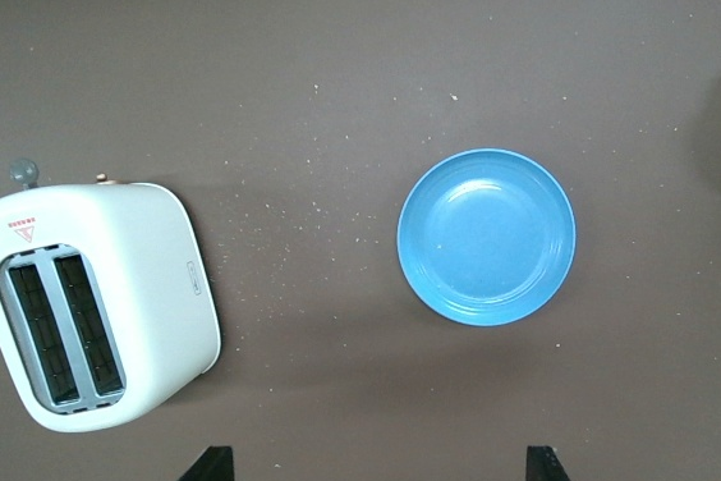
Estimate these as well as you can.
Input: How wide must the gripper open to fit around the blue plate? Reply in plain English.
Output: That'd be about 7.7 inches.
